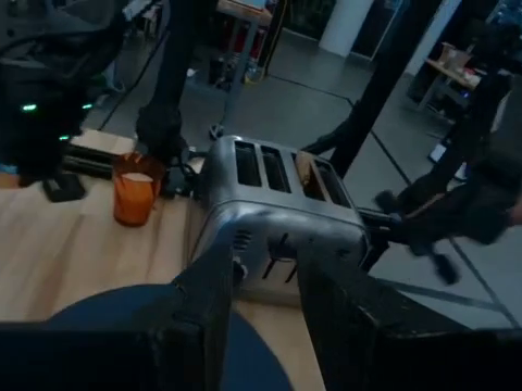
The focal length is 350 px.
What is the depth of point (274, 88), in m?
4.392
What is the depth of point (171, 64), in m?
0.619
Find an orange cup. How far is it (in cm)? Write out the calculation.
Pixel: (138, 169)
Opposite edges: (123, 224), (142, 156)
Size in pixels = sqrt((142 - 123)**2 + (224 - 156)**2) = 71 px
Actual size ~ 13.3 cm
Depth = focal length * actual size / size in pixels = 350 * 13.3 / 71 = 65.6 cm
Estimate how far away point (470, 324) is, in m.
2.032
